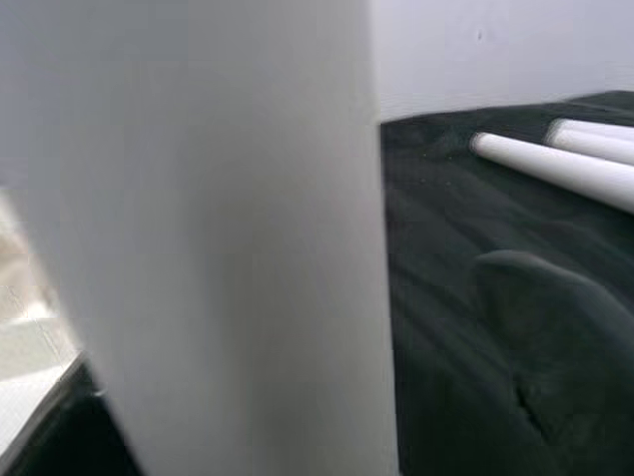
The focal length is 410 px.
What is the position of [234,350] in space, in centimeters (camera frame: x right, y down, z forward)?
(-0.9, 1.2, 4.3)

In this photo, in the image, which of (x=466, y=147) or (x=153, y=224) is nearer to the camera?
(x=153, y=224)

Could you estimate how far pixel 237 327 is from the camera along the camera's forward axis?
0.042 metres

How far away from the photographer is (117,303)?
0.072 metres

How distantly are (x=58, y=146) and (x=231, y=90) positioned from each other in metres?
0.044

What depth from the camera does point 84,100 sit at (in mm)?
60

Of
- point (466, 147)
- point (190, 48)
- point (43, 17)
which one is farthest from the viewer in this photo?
point (466, 147)

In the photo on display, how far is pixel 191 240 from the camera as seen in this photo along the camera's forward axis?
39mm

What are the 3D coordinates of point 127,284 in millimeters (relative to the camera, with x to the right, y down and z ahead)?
(-33, 8, 71)

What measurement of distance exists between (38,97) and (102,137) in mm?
12

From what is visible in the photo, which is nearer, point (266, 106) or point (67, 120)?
point (266, 106)

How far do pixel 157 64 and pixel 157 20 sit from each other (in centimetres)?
2.5

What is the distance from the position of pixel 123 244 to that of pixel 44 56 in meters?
0.030

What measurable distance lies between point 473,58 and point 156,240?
0.602 metres

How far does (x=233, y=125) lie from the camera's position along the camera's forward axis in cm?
3.7

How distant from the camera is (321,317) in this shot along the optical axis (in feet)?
0.142

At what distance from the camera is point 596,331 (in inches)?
2.56

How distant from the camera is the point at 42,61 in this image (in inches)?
2.33

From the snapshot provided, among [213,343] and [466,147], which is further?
[466,147]

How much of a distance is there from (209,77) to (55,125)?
0.140 feet

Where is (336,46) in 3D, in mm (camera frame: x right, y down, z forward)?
(2, -18, 38)

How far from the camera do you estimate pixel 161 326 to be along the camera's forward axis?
0.043 metres

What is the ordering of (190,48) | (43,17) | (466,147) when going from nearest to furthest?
(190,48) → (43,17) → (466,147)
